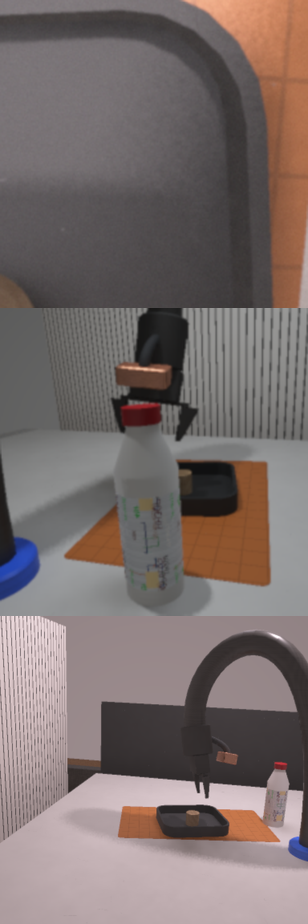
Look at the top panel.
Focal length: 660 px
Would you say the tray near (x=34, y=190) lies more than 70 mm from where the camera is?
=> yes
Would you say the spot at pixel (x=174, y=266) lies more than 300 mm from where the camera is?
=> no
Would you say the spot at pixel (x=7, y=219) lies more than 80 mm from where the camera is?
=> yes
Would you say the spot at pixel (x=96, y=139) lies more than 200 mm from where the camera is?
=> no
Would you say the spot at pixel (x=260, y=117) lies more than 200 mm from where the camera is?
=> no
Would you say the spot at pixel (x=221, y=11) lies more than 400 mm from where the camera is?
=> no
